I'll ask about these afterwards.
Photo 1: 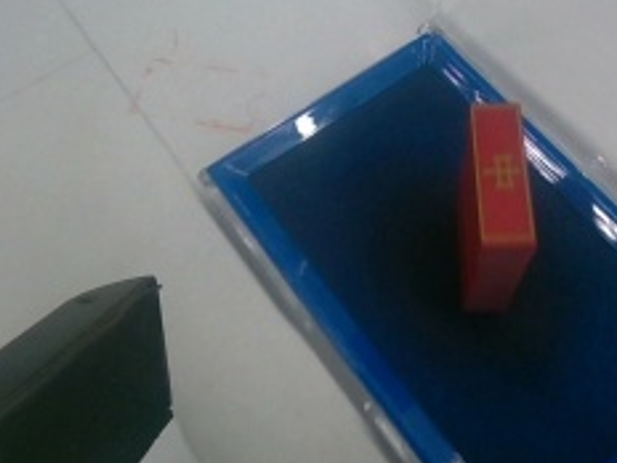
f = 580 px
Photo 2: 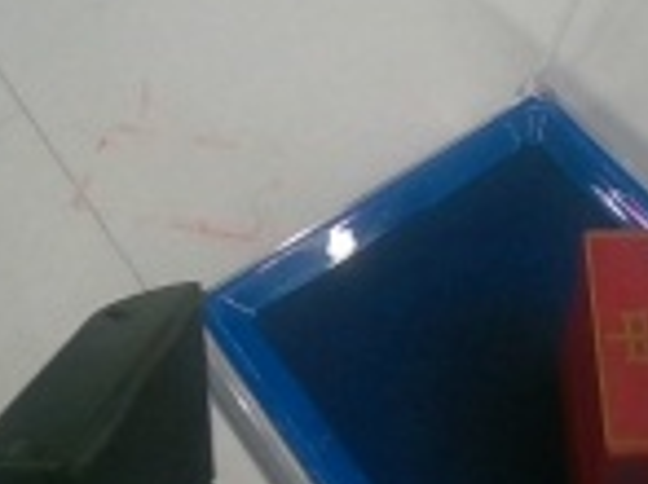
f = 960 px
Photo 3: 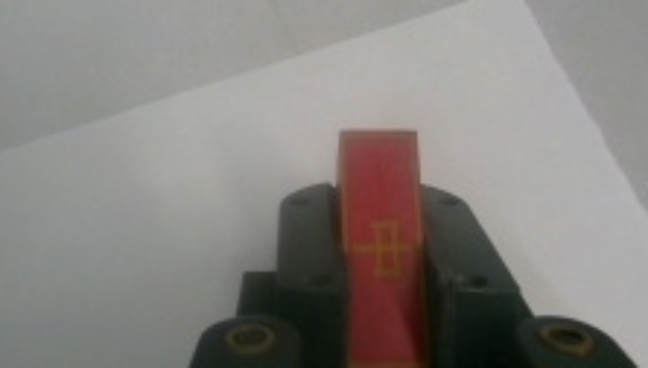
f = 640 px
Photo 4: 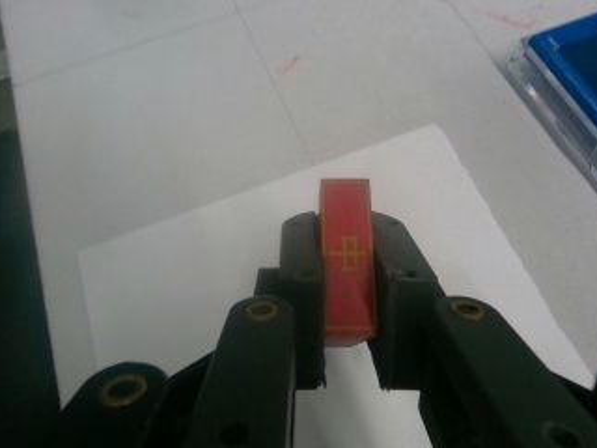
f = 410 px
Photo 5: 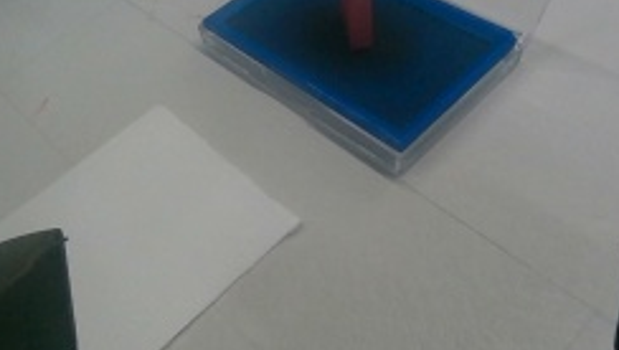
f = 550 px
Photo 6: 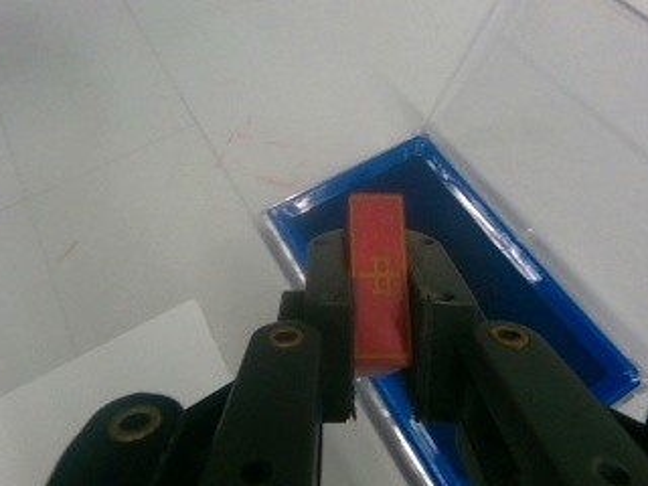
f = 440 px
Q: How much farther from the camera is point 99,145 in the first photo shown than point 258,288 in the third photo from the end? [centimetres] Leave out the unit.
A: 11.7
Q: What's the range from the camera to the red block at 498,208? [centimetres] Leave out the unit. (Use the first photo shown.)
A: 10.5
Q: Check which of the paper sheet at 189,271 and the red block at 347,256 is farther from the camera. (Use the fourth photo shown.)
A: paper sheet
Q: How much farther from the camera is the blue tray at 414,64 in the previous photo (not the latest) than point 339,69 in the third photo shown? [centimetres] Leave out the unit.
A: 11.5
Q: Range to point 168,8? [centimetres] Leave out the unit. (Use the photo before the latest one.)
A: 32.6
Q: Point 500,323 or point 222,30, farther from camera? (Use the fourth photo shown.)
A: point 222,30
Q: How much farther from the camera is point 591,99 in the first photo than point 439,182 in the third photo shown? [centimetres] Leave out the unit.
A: 4.8
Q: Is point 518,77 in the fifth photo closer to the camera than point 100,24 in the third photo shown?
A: no
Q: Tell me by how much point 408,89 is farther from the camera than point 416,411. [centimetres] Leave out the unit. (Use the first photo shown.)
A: 4.0
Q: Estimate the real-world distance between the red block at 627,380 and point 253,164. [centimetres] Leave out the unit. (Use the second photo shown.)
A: 11.6
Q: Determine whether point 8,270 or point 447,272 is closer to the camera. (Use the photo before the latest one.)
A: point 8,270
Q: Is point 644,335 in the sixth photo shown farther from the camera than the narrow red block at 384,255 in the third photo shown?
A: yes
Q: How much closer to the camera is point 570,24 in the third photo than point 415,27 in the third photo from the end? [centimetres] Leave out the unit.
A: 3.7
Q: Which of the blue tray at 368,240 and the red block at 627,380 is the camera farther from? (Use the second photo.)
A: blue tray
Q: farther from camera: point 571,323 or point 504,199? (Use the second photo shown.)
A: point 504,199
